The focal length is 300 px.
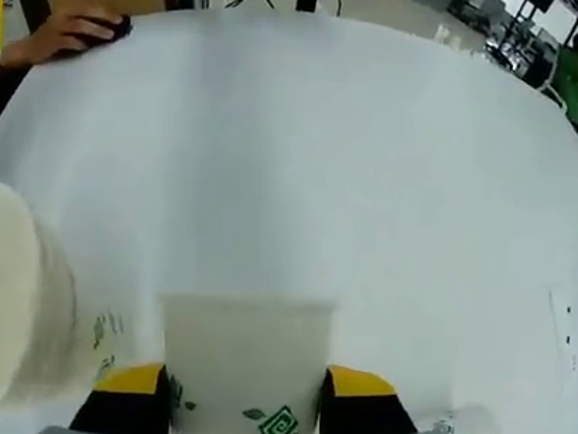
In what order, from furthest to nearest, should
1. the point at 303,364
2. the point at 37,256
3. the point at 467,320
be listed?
1. the point at 467,320
2. the point at 303,364
3. the point at 37,256

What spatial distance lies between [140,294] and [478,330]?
0.24m

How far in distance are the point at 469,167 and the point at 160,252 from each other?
0.29 meters

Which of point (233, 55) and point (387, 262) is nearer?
point (387, 262)

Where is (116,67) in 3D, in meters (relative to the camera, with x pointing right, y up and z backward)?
(-0.177, 0.163, -0.246)

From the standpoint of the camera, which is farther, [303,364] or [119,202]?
[119,202]

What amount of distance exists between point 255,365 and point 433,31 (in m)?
3.58

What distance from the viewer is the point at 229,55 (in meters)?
0.28

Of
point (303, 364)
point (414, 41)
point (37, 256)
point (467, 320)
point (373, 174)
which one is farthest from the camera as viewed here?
point (414, 41)

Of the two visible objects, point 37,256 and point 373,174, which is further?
point 373,174

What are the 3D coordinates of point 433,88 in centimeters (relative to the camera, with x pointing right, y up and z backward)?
(19.6, 16.6, -33.2)

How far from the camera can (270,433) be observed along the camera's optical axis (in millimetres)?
72

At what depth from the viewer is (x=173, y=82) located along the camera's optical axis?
0.24 m

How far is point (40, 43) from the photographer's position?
0.719 ft

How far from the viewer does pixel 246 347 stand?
0.08 metres

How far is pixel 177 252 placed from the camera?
166 millimetres

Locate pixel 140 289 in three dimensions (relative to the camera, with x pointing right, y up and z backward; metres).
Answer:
(-0.084, -0.042, -0.151)

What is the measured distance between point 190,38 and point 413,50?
333mm

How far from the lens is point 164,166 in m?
0.19

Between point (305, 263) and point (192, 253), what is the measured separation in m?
0.07

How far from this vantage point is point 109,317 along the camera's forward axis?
138 millimetres

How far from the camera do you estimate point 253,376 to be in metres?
0.07

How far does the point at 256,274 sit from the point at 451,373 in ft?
0.50
